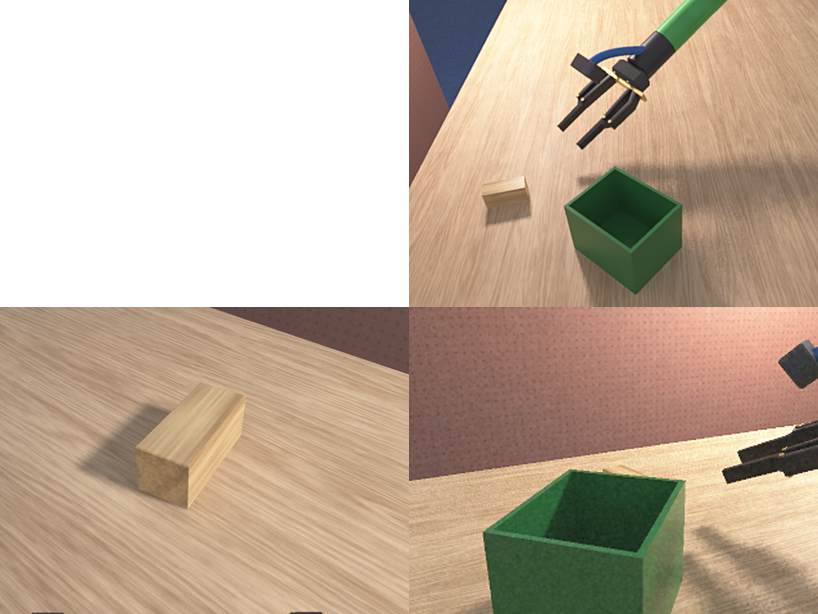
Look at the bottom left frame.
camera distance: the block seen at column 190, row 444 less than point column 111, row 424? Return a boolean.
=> True
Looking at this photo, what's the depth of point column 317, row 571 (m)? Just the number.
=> 0.171
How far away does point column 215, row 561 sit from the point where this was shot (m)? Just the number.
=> 0.172
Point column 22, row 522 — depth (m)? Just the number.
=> 0.182
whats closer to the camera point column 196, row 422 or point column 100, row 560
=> point column 100, row 560
